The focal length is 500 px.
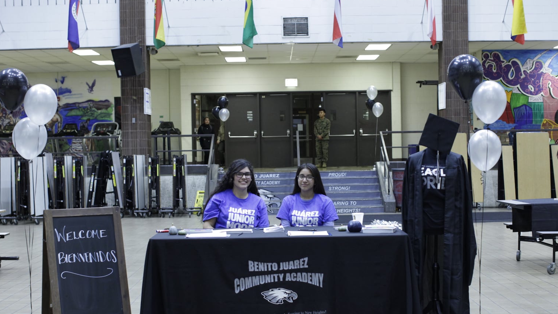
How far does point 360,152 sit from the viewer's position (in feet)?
54.6

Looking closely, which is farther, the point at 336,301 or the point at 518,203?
the point at 518,203

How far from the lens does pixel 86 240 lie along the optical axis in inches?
162

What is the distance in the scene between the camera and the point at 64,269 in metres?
4.02

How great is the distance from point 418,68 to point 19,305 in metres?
14.3

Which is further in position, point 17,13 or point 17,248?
point 17,13

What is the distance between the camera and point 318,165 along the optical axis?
15922 mm

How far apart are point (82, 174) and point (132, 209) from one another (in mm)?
1421

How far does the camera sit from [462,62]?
498 cm

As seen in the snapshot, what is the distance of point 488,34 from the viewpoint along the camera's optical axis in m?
12.7

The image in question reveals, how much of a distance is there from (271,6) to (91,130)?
7612 millimetres

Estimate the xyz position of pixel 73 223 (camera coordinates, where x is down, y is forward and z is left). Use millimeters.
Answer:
(548, 4133, 1692)

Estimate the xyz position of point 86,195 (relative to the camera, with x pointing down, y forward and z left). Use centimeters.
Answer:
(97, 1251, 480)

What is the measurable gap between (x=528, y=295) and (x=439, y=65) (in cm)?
852

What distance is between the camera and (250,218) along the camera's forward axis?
4479 mm

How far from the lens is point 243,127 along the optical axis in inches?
651

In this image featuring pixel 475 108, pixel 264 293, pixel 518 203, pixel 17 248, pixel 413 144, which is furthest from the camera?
pixel 413 144

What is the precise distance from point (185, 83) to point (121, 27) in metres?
3.95

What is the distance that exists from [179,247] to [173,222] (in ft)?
24.6

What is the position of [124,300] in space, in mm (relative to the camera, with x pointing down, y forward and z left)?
(1148, 4013, 1235)

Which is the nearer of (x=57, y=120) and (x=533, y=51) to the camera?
(x=533, y=51)

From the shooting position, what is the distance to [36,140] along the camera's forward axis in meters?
5.22

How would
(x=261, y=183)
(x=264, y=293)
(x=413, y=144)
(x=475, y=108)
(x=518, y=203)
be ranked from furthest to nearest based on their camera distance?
(x=413, y=144) > (x=261, y=183) > (x=518, y=203) > (x=475, y=108) > (x=264, y=293)
